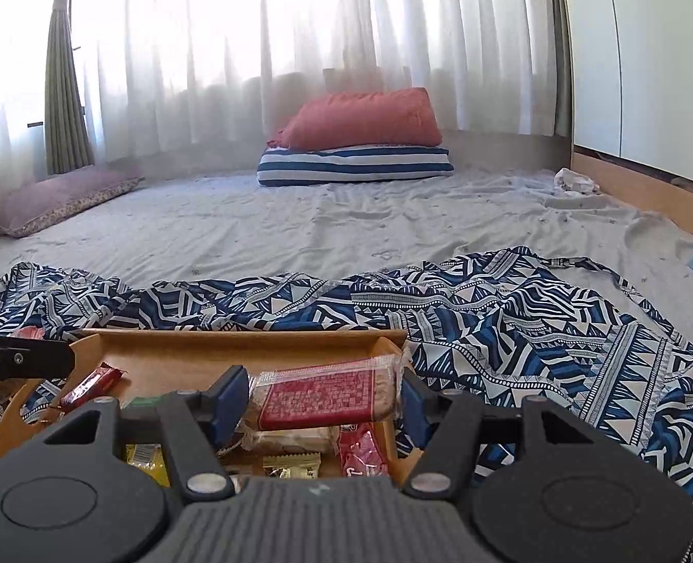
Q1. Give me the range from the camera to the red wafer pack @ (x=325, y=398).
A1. About 5.1 in

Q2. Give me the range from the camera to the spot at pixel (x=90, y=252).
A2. About 28.1 in

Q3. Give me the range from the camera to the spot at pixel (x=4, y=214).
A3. About 38.8 in

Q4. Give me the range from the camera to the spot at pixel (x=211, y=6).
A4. About 48.9 in

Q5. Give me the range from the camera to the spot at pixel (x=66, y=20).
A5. About 43.6 in

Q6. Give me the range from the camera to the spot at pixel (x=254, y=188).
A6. About 47.3 in

